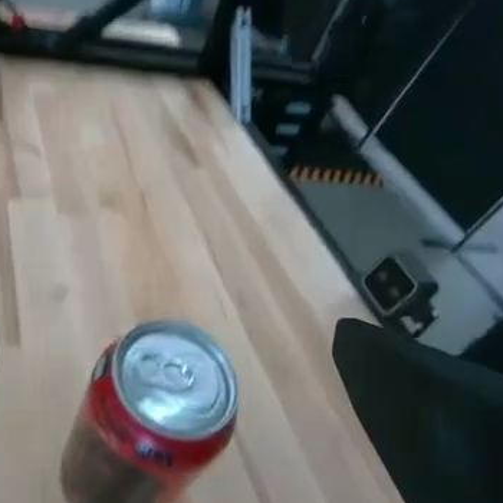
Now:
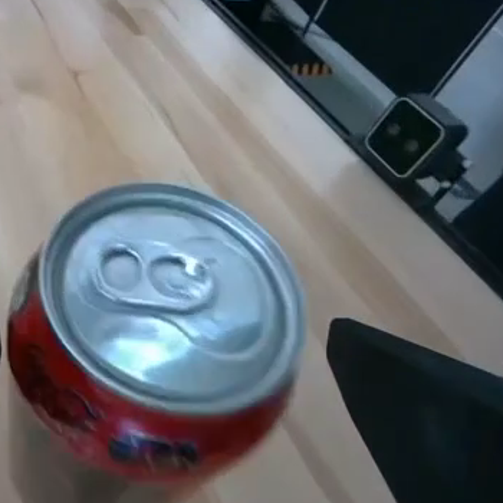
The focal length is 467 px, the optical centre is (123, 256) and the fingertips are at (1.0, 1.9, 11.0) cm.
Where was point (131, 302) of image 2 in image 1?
[153, 383]
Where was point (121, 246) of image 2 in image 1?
[151, 354]
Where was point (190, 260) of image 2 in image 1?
[184, 366]
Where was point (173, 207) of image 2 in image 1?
[183, 336]
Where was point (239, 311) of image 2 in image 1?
[205, 393]
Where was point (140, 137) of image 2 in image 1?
[183, 252]
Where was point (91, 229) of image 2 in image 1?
[141, 342]
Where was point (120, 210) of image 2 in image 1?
[156, 334]
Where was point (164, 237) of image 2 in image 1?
[173, 352]
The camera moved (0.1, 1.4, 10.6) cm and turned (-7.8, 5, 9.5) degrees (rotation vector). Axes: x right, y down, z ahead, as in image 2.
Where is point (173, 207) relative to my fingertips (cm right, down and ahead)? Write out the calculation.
Match in image 1: (183, 336)
Lens distortion: small
With the camera's turn undone = (183, 336) rotated by (7.8, -5, -9.5) degrees = (148, 264)
Shift in y = 264 - 207 = 57 px
Pixels from centre = 264 - 256 = 8 px
Depth = (focal length × move down - pixels from centre × move ahead) / shift = (467 × 1.4 - 8 × 10.6) / 57 = (653.8 - 84.8) / 57 = 569 / 57 = 10.0 cm
Right of the camera = (x - centre x) × depth / focal length = (173 - 123) × 10.0 / 467 = 1.1 cm
Down from the camera = (y - centre y) × depth / focal length = (207 - 256) × 10.0 / 467 = -1.0 cm
From the fingertips = (right, down, depth) - fingertips = (1.1, -1.0, 10.0) - (1.0, 1.9, 11.0) = (0.1, -2.9, -1.0) cm
Is that point where the fingertips would close? no
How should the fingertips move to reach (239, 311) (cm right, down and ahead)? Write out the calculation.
Match in image 1: (205, 393)
Lens distortion: small
With the camera's turn undone = (205, 393) rotated by (7.8, -5, -9.5) degrees = (177, 314)
Shift in x = 177 - 239 = -62 px
Pixels from centre = 177 - 123 = 54 px
Depth = (focal length × move right - pixels from centre × move ahead) / shift = (467 × 0.1 - 54 × 10.6) / (-62) = (46.7 - 572.4) / (-62) = -525.7 / (-62) = 8.5 cm
Right of the camera = (x - centre x) × depth / focal length = (239 - 123) × 8.5 / 467 = 2.1 cm
Down from the camera = (y - centre y) × depth / focal length = (311 - 256) × 8.5 / 467 = 1.0 cm
From the fingertips = (right, down, depth) - fingertips = (2.1, 1.0, 8.5) - (1.0, 1.9, 11.0) = (1.1, -0.9, -2.5) cm
Is that point where the fingertips would close? maybe
